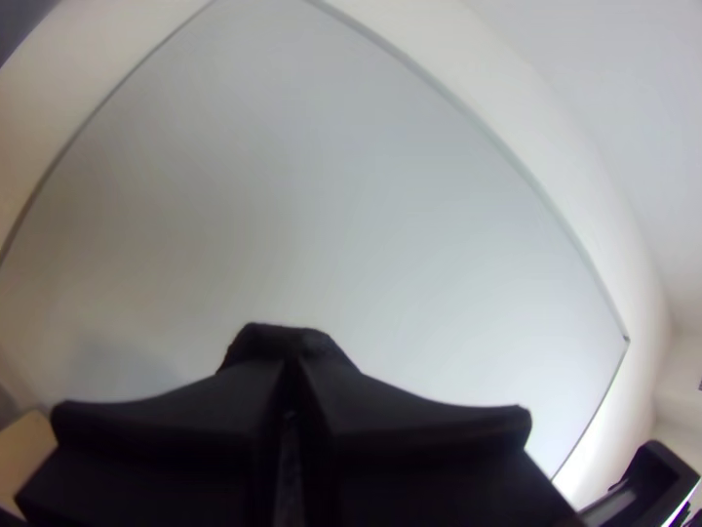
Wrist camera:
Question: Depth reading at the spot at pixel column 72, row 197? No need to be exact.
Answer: 57 cm

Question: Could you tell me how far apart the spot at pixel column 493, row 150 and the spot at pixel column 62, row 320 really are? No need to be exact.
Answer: 118 cm

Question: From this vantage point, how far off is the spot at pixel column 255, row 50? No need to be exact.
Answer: 70 cm

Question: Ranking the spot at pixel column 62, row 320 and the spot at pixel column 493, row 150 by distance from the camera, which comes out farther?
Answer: the spot at pixel column 493, row 150

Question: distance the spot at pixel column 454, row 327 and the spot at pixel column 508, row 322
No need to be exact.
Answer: 18 cm

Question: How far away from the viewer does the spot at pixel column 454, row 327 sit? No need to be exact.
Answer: 79 cm

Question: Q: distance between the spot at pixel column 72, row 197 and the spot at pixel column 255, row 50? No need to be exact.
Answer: 58 cm

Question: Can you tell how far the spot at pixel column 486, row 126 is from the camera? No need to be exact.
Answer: 83 cm

